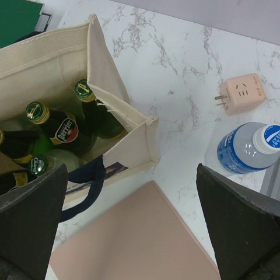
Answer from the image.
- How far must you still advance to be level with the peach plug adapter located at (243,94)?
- Around 242 mm forward.
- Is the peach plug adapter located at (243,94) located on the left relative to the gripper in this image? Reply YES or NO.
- NO.
